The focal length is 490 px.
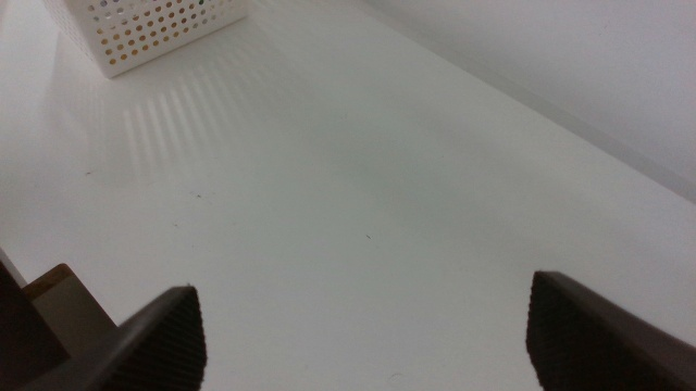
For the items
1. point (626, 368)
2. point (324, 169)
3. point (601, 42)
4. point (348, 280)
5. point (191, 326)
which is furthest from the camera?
point (601, 42)

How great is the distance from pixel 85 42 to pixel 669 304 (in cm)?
71.5

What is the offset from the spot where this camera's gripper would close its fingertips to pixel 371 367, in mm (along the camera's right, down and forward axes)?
(21, 120, 322)

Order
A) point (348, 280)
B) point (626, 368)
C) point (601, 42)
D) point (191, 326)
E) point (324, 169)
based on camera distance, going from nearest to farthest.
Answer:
point (626, 368)
point (191, 326)
point (348, 280)
point (324, 169)
point (601, 42)

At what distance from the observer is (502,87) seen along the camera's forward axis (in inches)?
29.42

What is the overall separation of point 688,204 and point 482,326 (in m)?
0.32

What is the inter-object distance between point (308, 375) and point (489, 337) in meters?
0.17

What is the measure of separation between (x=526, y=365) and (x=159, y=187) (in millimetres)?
415

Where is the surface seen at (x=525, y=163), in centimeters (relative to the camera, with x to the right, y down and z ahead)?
(22.6, -4.2, 59.8)

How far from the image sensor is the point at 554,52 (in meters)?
0.67

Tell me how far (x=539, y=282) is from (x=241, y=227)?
1.404ft

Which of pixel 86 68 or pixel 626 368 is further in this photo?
pixel 86 68

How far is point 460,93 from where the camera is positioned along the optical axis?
0.66m

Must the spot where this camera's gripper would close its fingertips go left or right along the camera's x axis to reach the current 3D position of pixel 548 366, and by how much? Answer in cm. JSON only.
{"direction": "right", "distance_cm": 3.8}

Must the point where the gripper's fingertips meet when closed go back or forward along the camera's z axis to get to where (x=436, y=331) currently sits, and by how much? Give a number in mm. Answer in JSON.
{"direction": "forward", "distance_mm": 347}

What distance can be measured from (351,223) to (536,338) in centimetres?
41.3

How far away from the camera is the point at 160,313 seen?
0.340 ft

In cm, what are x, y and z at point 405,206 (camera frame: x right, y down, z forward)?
(7.2, 1.0, 54.5)

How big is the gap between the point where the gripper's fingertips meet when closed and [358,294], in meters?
0.37

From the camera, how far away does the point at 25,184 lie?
0.54 meters

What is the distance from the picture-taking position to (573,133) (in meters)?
0.64

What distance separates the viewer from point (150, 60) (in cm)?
66.5

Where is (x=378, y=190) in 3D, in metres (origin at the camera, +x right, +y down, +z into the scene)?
(0.044, -0.008, 0.555)

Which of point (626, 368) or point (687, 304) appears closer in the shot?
point (626, 368)

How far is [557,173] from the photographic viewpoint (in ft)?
1.94

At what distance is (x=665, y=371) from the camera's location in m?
0.08

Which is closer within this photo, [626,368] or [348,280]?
[626,368]
